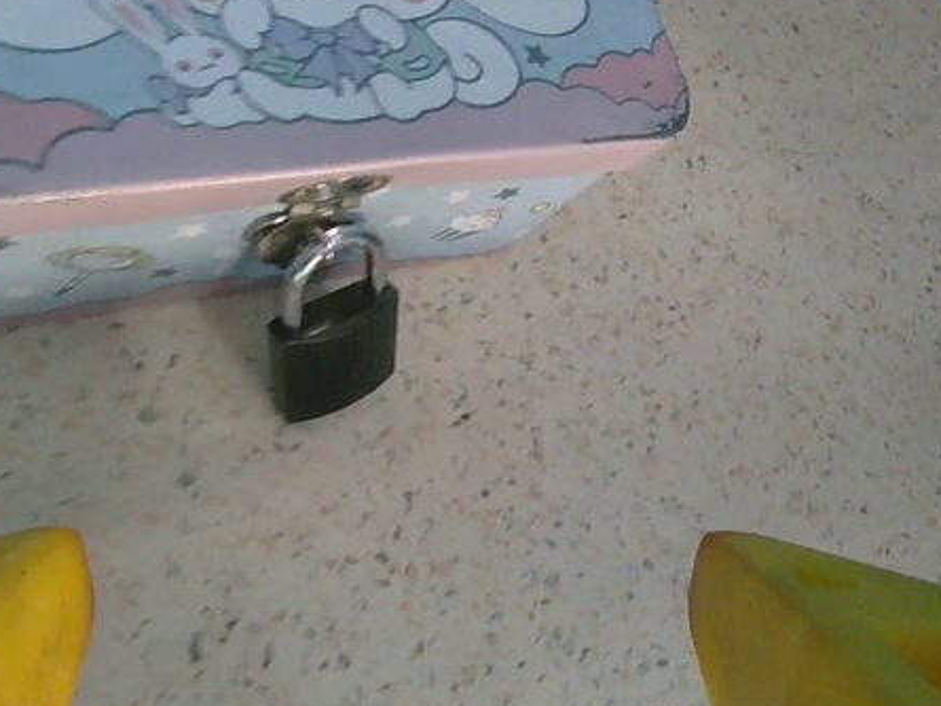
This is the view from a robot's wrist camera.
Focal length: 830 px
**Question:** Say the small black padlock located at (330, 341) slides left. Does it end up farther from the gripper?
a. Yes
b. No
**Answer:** a

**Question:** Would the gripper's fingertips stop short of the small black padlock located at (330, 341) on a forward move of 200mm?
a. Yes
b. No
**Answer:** b

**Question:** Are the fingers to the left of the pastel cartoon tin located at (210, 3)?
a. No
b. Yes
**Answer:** a

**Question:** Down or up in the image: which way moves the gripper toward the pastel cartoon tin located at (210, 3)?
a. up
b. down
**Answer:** a

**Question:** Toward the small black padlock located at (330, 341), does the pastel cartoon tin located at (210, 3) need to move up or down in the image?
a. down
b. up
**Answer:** a

